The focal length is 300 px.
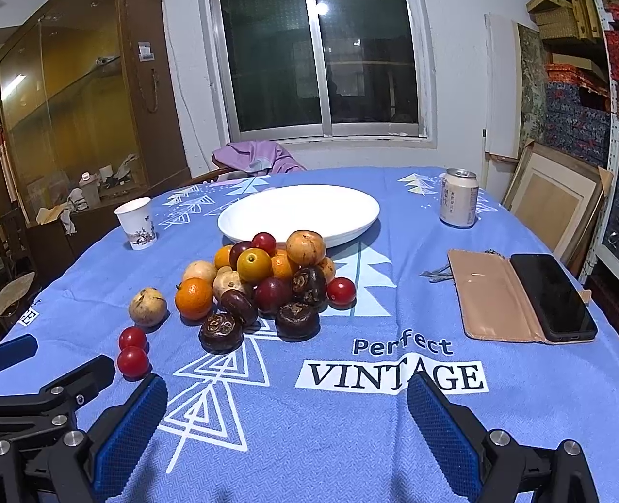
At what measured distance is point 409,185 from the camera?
2.154ft

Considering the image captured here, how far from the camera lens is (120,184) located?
1376 mm

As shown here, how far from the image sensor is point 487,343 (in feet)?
0.794

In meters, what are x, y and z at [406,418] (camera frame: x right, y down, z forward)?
(0.072, 0.117, 0.183)

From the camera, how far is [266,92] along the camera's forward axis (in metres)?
1.561

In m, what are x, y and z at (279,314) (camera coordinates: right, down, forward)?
(-0.028, 0.059, 0.280)

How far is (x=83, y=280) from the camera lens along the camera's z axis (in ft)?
1.338

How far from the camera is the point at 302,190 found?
0.587 meters

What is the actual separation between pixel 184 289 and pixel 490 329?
32.4 centimetres

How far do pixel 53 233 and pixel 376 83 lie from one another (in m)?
1.974

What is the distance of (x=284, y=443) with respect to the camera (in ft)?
0.574

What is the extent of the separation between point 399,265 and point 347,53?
152.0cm

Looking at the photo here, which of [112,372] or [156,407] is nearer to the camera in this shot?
[156,407]

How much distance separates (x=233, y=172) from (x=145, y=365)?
1.323 m

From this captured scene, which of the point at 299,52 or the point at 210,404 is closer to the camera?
the point at 210,404

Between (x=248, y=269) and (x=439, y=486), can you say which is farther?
(x=248, y=269)

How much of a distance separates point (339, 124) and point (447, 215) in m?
1.291

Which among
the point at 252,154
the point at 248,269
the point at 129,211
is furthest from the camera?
the point at 252,154

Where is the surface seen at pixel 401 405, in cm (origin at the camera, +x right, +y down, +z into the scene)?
(7.0, 11.1, 19.3)

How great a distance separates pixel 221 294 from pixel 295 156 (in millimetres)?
1408

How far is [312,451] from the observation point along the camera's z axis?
16.9 centimetres

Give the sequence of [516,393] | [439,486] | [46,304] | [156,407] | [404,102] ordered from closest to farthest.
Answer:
1. [156,407]
2. [439,486]
3. [516,393]
4. [46,304]
5. [404,102]

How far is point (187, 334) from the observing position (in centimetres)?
29.1
